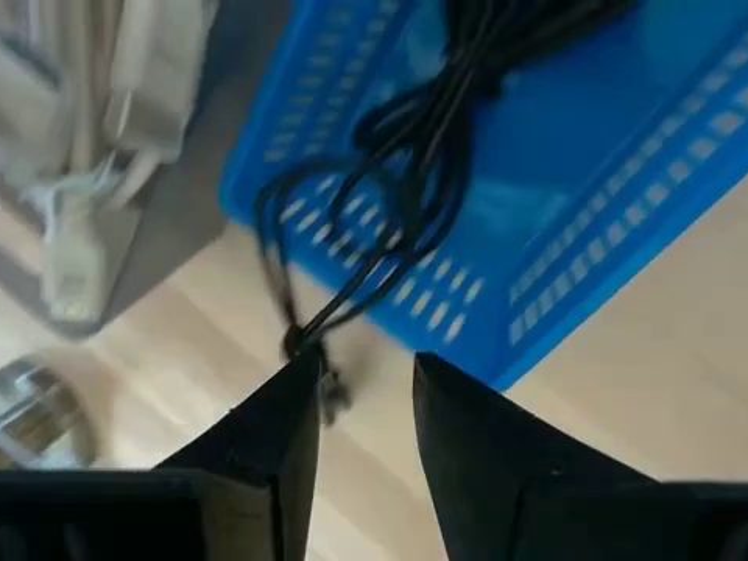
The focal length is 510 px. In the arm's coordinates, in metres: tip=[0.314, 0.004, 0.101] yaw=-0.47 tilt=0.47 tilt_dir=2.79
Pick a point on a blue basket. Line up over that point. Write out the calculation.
Blue basket: pixel (625, 187)
Where the gripper would land: (467, 239)
Offset right in the image ≈ 0.048 m
Offset up in the image ≈ 0.028 m
Image right, in the arm's axes = (cos(yaw), sin(yaw)) = (cos(-0.47), sin(-0.47)) = (0.892, -0.453)
Image up, in the arm's axes = (-sin(yaw), cos(yaw)) = (0.453, 0.892)
Move = offset right * image right + offset up * image up = 0.048 * (0.892, -0.453) + 0.028 * (0.453, 0.892) = (0.056, 0.003) m
Target = tip + move = (0.314, 0.004) + (0.056, 0.003) = (0.370, 0.007) m
Distance to move = sqrt(0.056^2 + 0.003^2) = 0.056 m
Already lined up (within 0.02 m)? 0.056 >= 0.02, so no
